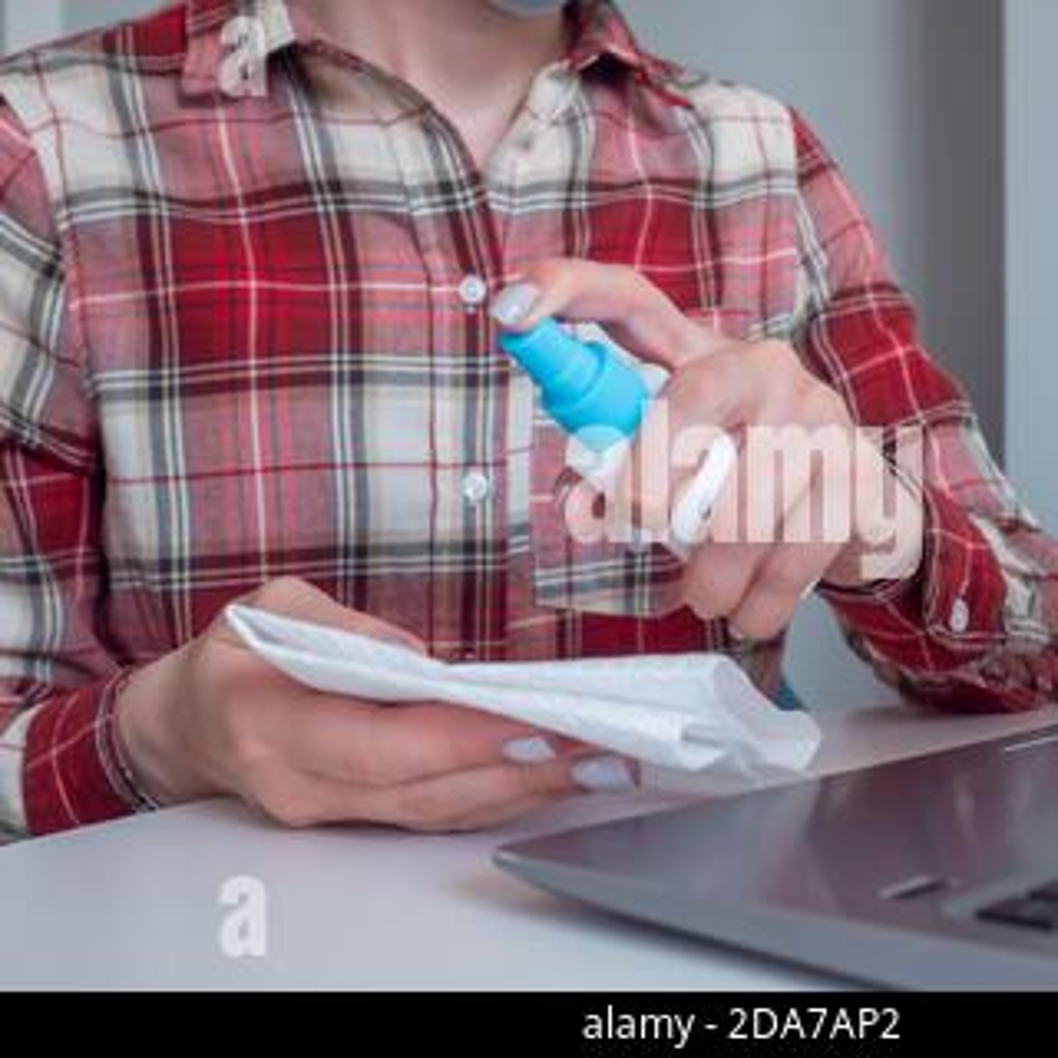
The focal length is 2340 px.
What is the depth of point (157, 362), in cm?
101.9
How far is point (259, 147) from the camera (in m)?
1.048
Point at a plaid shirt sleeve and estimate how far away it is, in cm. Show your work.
Location: (976, 520)
Endpoints: (798, 117), (1029, 705)
Size in the image = √((1029 − 798)² + (705 − 117)²) = 632 px
True size ≈ 28.0 cm
Distance = focal length × true size / size in the image = 2340 × 28.0 / 632 = 103.7 cm
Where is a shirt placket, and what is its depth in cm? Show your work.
Location: (454, 368)
Endpoints: (408, 84), (481, 652)
Size in the image = √((481 − 408)² + (652 − 84)²) = 573 px
True size ≈ 25.6 cm
Distance = focal length × true size / size in the image = 2340 × 25.6 / 573 = 104.5 cm
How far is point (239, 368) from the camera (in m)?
1.026
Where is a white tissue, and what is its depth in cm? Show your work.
Location: (560, 699)
Endpoints: (243, 639), (818, 745)
Size in the image = √((818 − 243)² + (745 − 639)²) = 585 px
True size ≈ 17.2 cm
Distance = focal length × true size / size in the image = 2340 × 17.2 / 585 = 68.8 cm
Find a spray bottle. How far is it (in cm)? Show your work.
Location: (613, 414)
Endpoints: (530, 332), (709, 520)
Size in the image = √((709 − 530)² + (520 − 332)²) = 260 px
True size ≈ 7.7 cm
Distance = focal length × true size / size in the image = 2340 × 7.7 / 260 = 69.3 cm
